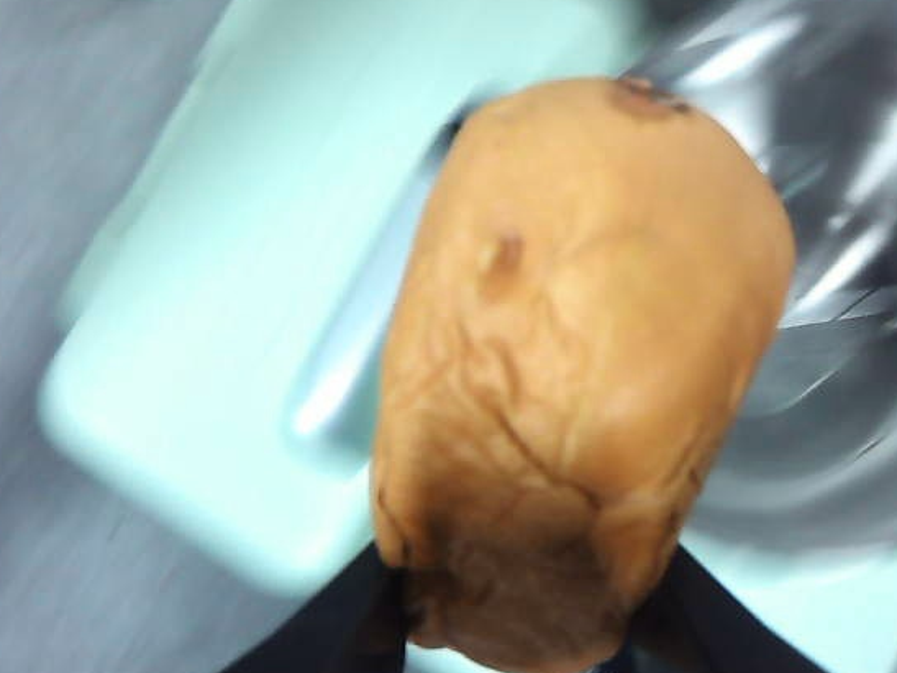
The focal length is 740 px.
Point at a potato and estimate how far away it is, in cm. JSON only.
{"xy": [604, 258], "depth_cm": 8.3}
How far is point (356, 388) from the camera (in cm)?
24.5
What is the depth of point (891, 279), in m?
0.226
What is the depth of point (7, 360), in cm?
42.7
